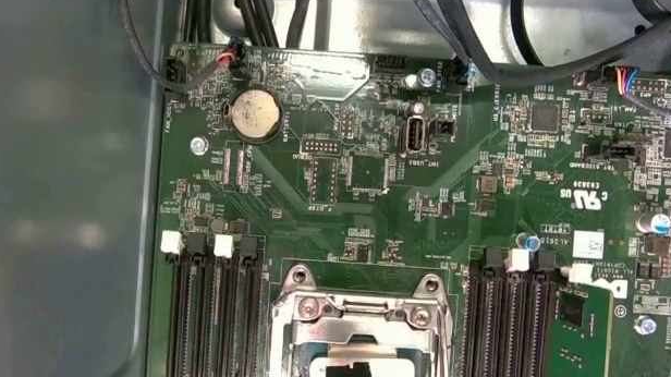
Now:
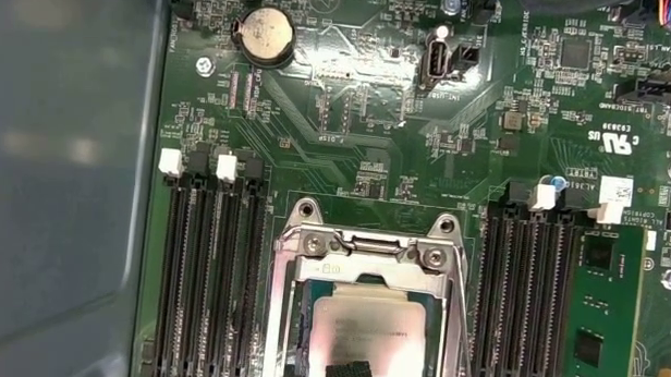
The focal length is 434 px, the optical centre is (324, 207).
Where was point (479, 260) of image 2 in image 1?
[463, 315]
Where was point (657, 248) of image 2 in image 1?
[629, 296]
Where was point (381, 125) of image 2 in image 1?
[366, 193]
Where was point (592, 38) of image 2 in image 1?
[559, 102]
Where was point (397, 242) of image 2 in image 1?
[385, 304]
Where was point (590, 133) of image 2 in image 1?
[562, 191]
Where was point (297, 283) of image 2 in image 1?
[295, 346]
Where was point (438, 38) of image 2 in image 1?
[415, 115]
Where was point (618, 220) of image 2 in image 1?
[588, 279]
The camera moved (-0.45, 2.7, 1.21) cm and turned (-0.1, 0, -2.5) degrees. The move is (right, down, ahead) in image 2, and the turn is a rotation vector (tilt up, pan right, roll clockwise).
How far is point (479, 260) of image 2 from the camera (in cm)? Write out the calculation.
Same point in image 1: (463, 315)
Lens distortion: small
Corrected for the turn = (463, 315) rotated by (0.1, 0, 2.5) degrees = (458, 320)
Parallax in y = 320 - 260 = 60 px
Pixels from centre = 320 - 207 = 113 px
Depth = (focal length * move down - pixels from centre * move ahead) / parallax = (434 * 2.7 - 113 * 1.21) / 60 = (1171.8 - 136.73) / 60 = 1035.07 / 60 = 17.3 cm
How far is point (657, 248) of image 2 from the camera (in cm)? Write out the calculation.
Same point in image 1: (629, 296)
Lens distortion: small
Corrected for the turn = (629, 296) rotated by (0.1, 0, 2.5) degrees = (625, 308)
Parallax in y = 308 - 248 = 60 px
Pixels from centre = 308 - 207 = 101 px
Depth = (focal length * move down - pixels from centre * move ahead) / parallax = (434 * 2.7 - 101 * 1.21) / 60 = (1171.8 - 122.21) / 60 = 1049.59 / 60 = 17.5 cm
